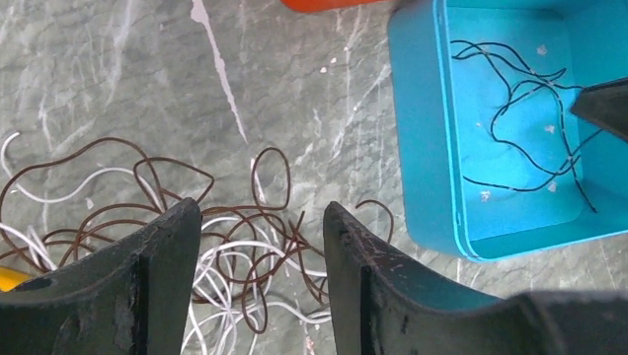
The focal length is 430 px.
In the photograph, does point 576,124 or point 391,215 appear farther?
point 576,124

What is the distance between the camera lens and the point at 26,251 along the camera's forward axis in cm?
22.5

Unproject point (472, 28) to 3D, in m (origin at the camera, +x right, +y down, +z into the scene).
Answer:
(0.125, -0.119, 0.343)

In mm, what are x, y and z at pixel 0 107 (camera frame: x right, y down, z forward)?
(-173, -38, 218)

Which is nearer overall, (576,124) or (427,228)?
(427,228)

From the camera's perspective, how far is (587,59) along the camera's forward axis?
1.222ft

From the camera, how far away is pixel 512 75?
360 millimetres

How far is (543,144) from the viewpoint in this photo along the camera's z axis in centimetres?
37.3

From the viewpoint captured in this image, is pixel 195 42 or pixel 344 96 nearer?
pixel 195 42

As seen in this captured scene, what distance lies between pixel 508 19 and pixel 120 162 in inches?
12.62

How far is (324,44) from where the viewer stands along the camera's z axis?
295 millimetres

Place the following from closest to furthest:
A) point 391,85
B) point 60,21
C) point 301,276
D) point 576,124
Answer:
point 60,21, point 301,276, point 391,85, point 576,124

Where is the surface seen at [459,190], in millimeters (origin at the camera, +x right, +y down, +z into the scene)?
(89, 8, 272)

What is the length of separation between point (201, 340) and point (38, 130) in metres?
0.16

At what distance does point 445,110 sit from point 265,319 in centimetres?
17.1

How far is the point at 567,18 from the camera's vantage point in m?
0.38

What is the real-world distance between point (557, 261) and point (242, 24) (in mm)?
327

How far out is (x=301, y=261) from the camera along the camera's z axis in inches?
11.43

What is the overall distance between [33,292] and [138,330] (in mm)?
22

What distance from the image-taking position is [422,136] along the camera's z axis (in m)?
0.29

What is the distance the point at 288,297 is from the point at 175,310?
0.602 ft

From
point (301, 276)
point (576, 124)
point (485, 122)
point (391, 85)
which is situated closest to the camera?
point (301, 276)

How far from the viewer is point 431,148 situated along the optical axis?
28.9 centimetres
